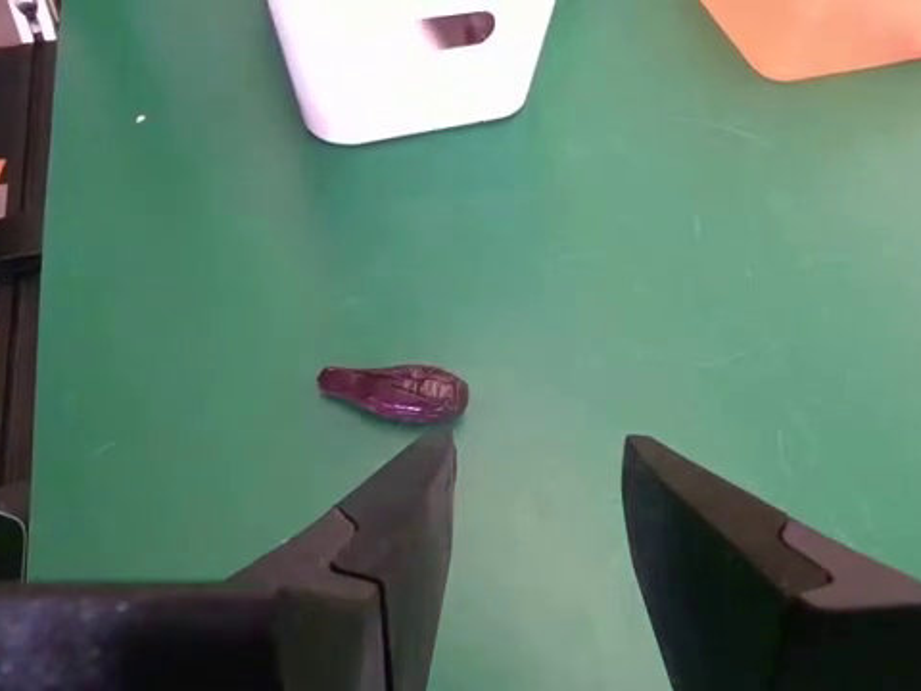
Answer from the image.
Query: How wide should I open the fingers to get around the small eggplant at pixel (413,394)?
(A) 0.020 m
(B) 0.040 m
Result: A
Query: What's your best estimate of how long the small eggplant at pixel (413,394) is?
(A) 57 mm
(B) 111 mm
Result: A
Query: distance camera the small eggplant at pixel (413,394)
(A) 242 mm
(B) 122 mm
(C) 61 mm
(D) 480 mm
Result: A
